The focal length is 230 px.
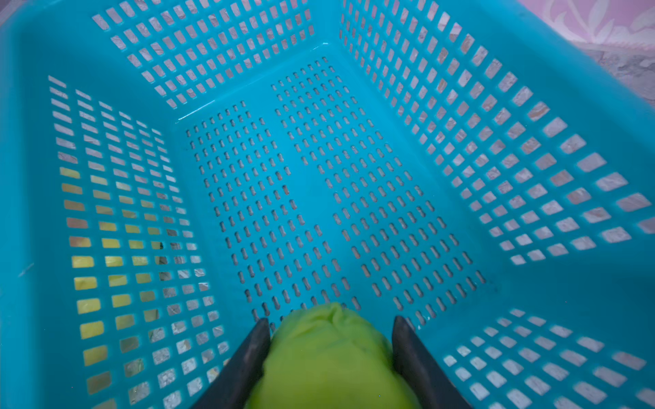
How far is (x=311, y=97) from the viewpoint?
234 millimetres

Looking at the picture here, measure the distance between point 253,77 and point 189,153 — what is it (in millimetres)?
100

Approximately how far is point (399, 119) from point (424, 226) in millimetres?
90

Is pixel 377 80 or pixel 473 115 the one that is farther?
pixel 377 80

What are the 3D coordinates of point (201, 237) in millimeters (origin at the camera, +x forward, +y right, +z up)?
(192, -107, -30)

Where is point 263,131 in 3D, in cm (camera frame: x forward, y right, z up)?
(22.8, -6.5, 6.3)

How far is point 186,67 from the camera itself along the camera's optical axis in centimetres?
21.4

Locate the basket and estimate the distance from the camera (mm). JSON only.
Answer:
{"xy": [319, 177], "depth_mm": 207}

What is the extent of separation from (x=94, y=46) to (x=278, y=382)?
25.5 centimetres

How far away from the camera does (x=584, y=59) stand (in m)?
0.099

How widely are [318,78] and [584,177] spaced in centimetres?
22.0

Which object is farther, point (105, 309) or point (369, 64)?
point (369, 64)

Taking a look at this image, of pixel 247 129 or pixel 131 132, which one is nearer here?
pixel 131 132

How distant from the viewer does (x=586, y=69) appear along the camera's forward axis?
9.8cm

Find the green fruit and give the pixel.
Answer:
(329, 357)

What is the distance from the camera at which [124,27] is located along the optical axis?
0.179 m

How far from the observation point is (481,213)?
6.51 inches

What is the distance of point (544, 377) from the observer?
11.3 centimetres

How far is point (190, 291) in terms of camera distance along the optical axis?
162mm
